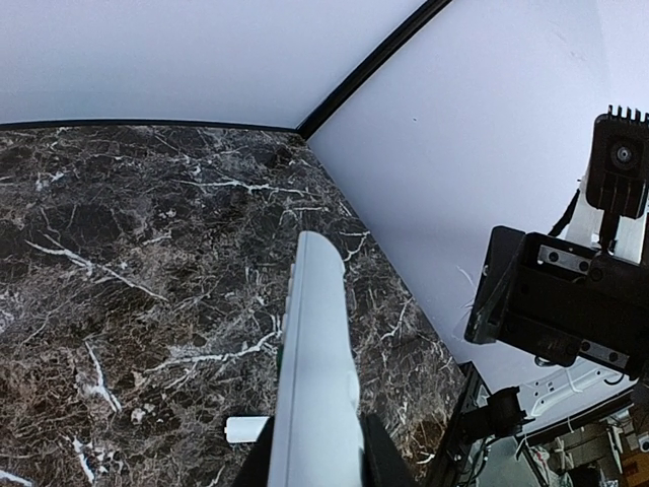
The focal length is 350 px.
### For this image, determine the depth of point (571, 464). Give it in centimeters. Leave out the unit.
266.2

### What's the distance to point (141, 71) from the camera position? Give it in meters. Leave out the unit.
0.419

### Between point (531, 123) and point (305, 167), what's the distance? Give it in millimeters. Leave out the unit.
501

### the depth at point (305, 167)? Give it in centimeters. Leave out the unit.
74.0

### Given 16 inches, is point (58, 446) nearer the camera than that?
Yes.

